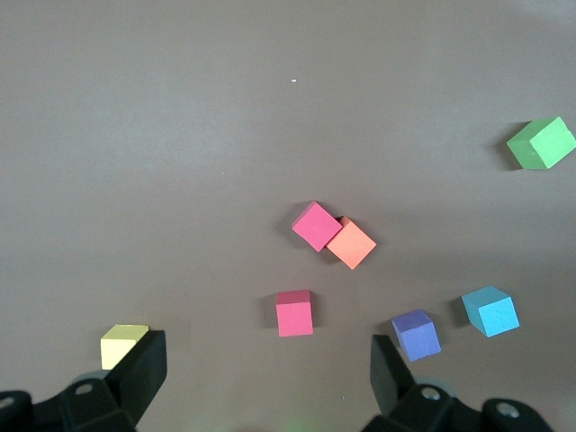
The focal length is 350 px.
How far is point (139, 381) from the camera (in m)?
0.12
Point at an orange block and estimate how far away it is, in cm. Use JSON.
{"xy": [351, 245], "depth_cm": 58.3}
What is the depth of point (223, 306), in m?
0.66
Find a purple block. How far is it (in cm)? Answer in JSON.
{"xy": [415, 328], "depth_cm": 61.0}
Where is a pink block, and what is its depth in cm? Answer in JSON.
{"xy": [315, 225], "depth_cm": 58.0}
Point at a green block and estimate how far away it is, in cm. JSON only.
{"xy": [544, 141], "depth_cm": 55.8}
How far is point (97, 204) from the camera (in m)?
0.63
